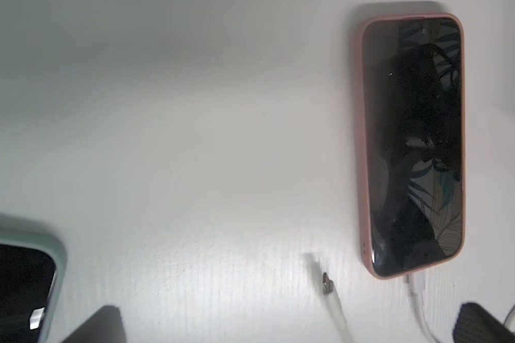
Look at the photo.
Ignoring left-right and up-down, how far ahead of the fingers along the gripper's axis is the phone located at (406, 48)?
13.6 cm
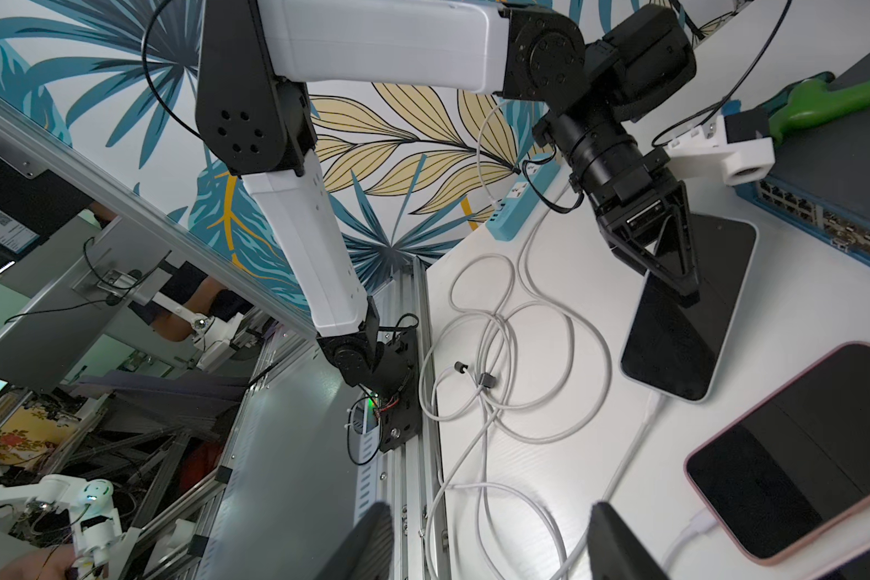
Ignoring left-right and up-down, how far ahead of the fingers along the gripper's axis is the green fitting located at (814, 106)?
29.6 cm
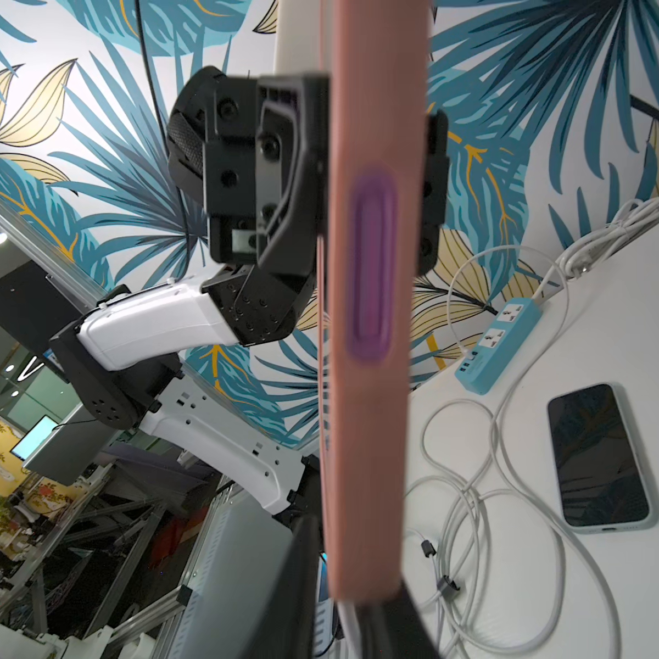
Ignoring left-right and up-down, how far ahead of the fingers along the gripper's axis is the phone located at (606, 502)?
17.5 cm
